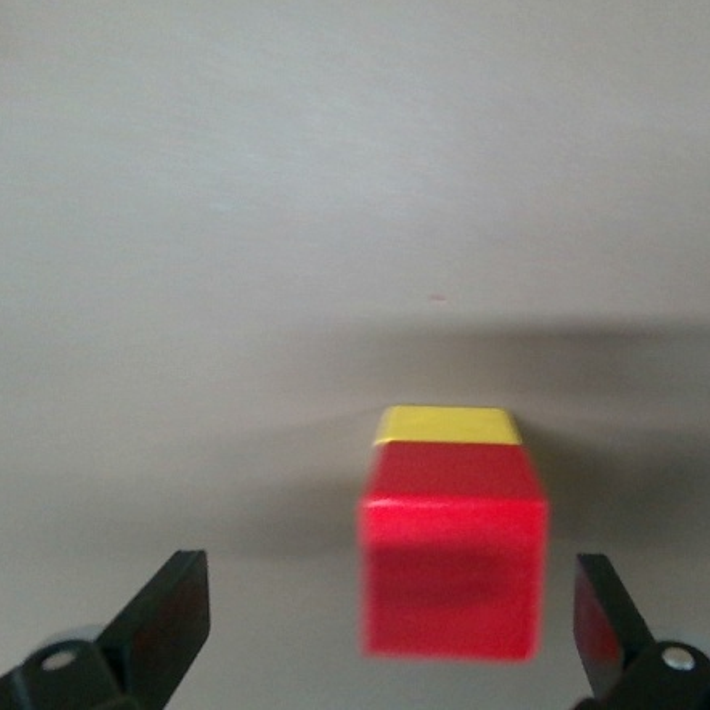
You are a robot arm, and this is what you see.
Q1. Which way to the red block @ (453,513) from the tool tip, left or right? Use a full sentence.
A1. To bring the tool in line with the red block @ (453,513), nudge it right.

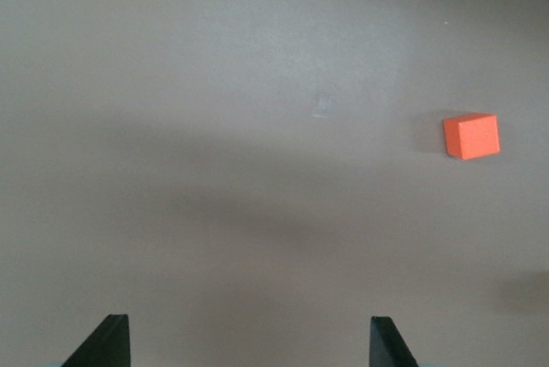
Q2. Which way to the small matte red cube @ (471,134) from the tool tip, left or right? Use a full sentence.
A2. To bring the tool in line with the small matte red cube @ (471,134), nudge it right.

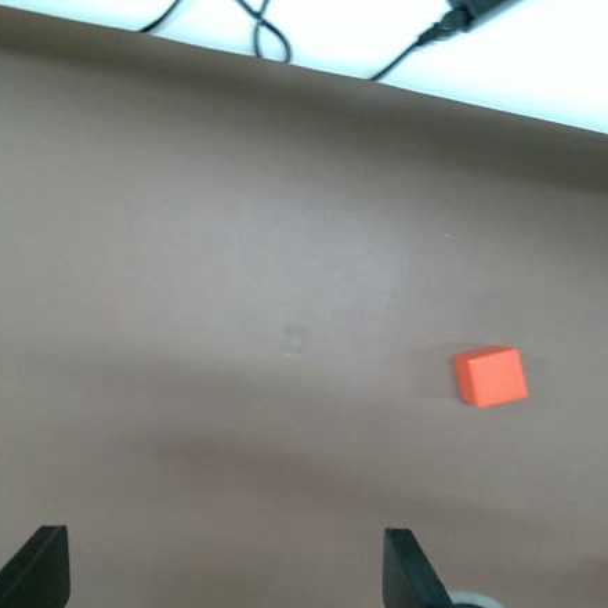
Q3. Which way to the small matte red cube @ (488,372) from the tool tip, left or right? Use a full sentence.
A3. To bring the tool in line with the small matte red cube @ (488,372), nudge it right.

